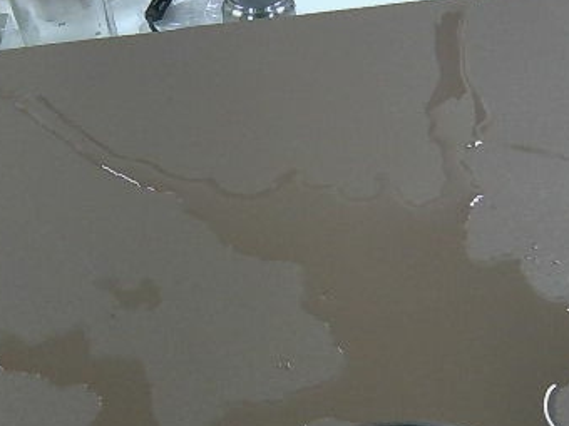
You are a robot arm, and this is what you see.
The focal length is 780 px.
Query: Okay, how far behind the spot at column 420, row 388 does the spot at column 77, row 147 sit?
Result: about 0.128 metres
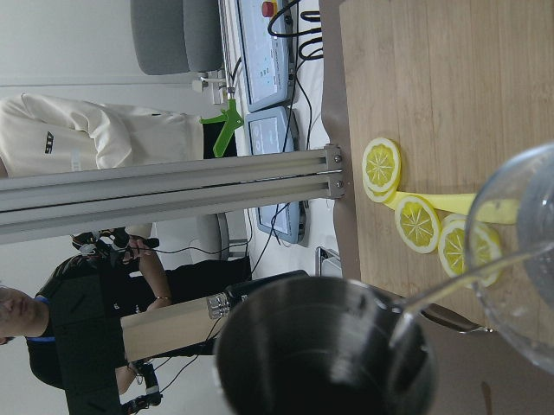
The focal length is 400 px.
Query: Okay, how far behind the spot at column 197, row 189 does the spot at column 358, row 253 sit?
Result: about 0.072 metres
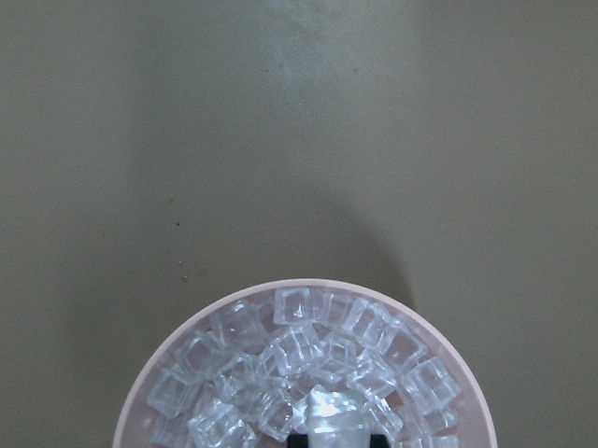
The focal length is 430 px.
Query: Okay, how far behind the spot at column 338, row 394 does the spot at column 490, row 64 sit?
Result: about 0.157 metres
